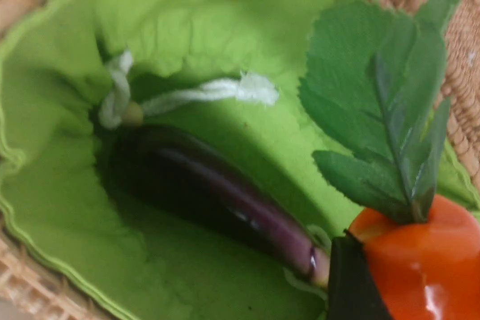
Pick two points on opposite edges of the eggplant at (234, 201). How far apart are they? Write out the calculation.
Physical size: about 13.0 cm
Opposite edges: (116, 143), (311, 239)
Size in the image = sqrt((311 - 116)^2 + (239 - 143)^2) = 217 px
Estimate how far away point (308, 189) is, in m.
0.286
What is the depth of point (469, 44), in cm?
32.7
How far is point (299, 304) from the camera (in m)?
0.266
